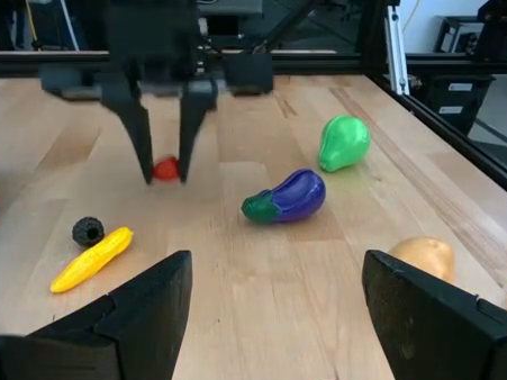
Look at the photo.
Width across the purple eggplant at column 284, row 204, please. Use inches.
1.2

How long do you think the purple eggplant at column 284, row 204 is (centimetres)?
6.6

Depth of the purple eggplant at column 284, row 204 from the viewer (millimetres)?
286

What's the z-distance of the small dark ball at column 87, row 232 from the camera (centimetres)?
26.5

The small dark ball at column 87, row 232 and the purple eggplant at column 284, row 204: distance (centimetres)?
15.0

